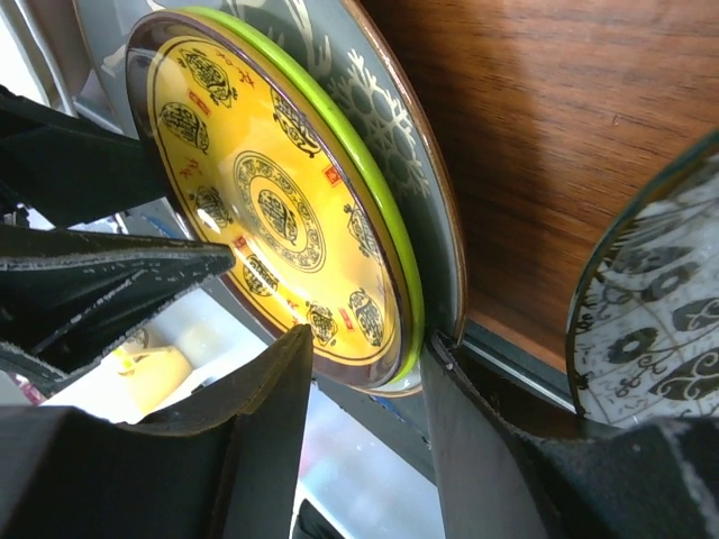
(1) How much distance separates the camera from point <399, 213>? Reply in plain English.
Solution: Maybe 11.7 centimetres.
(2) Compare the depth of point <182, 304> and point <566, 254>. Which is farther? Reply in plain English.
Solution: Point <182, 304>, it's more distant.
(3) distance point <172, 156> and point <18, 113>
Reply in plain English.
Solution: About 5.6 centimetres.
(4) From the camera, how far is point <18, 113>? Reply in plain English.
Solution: Somewhere near 16.8 centimetres.
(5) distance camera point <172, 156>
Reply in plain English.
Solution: Somewhere near 19.7 centimetres.
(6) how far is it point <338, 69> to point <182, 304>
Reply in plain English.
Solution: They're about 45.4 centimetres apart.
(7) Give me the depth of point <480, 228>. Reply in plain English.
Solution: Somewhere near 13.0 centimetres.
